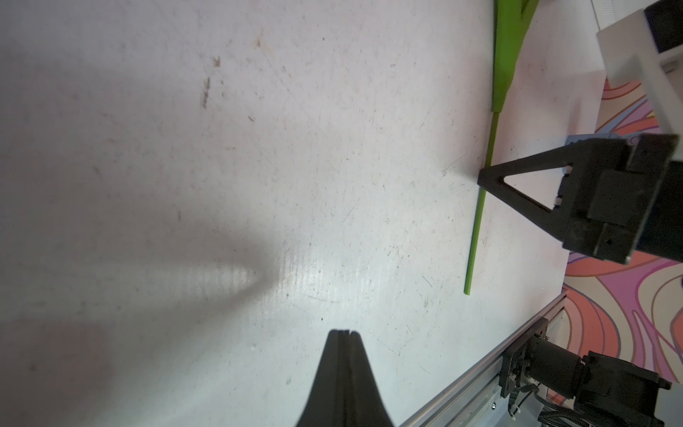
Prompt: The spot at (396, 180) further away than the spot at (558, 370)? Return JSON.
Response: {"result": false}

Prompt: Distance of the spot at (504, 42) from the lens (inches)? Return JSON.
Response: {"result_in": 7.7}

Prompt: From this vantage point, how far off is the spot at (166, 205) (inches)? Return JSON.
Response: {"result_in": 3.3}

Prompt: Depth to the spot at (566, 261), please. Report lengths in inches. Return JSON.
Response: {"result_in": 20.7}

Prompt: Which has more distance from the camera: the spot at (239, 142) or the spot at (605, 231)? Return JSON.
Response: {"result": "spot at (605, 231)"}

